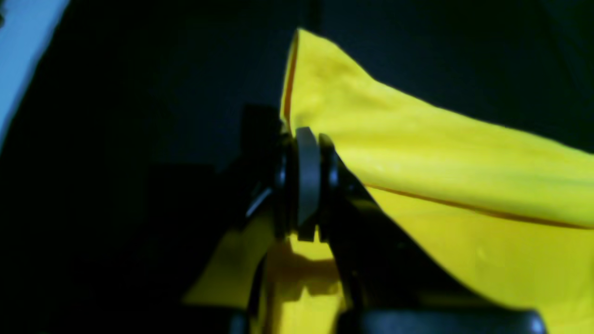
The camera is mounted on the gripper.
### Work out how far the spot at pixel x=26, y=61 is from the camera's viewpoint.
19.4 centimeters.

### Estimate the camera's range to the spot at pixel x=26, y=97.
18.5 centimeters.

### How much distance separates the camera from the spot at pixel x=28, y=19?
20.7 centimeters.

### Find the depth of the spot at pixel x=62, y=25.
20.9 centimeters.

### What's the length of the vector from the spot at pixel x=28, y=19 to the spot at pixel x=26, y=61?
4.5 centimeters.

